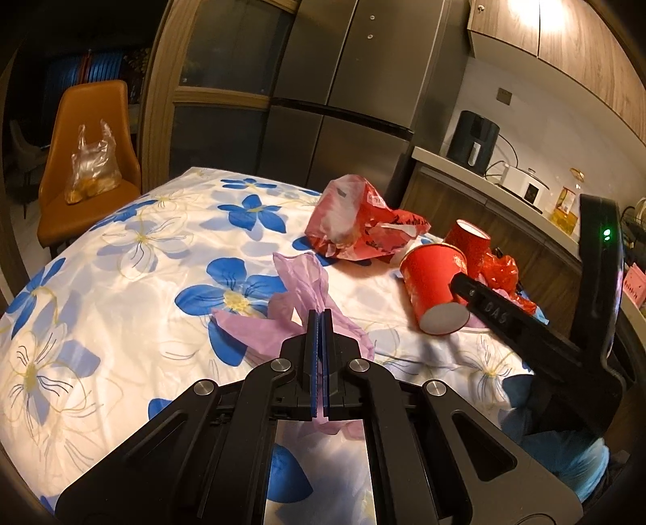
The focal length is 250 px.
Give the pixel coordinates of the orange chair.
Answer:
[90, 162]

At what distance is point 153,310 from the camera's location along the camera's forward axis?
145mm

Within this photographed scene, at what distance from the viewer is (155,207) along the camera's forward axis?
264mm

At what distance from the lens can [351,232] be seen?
25.9 centimetres

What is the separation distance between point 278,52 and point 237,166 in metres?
0.666

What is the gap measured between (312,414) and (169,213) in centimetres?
28.8

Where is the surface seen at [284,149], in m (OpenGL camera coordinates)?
(-0.168, 0.503, -1.063)

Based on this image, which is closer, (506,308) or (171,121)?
(506,308)

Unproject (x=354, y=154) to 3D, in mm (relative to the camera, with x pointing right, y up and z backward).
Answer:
(130, 388, -868)

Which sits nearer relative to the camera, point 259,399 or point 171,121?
point 259,399

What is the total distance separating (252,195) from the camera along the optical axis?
0.376m

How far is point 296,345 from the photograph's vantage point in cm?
9.5

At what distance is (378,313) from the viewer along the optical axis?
0.735 ft

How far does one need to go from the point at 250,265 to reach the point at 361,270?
0.402 ft

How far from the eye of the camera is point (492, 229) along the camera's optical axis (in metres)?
0.758

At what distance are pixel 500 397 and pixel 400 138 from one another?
0.814m

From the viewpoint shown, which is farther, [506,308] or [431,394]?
[506,308]

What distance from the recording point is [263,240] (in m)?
0.271
